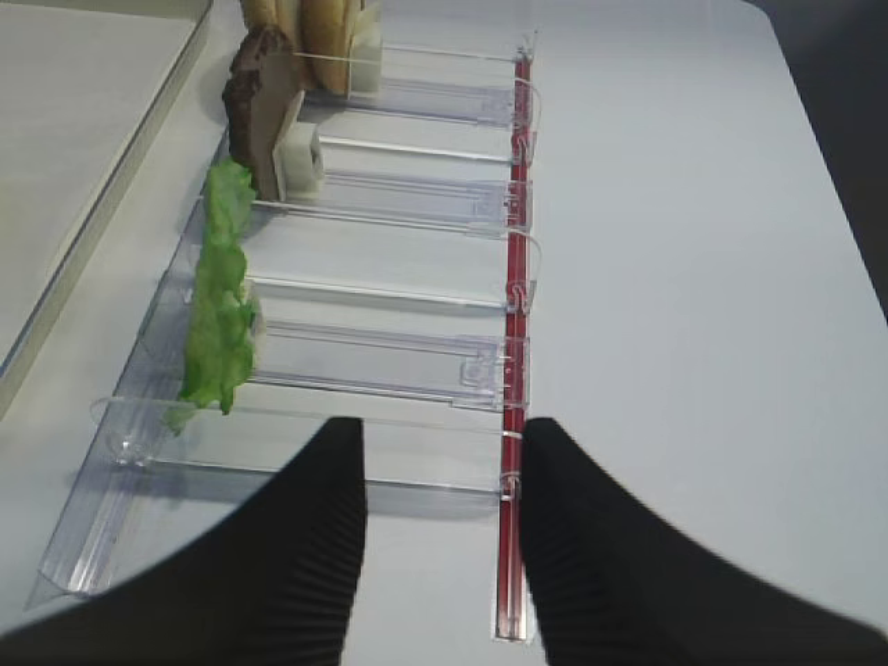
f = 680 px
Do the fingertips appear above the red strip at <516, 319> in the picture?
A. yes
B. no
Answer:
B.
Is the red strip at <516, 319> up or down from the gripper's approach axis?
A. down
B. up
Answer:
A.
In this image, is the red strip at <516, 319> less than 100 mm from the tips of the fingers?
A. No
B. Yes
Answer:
A.
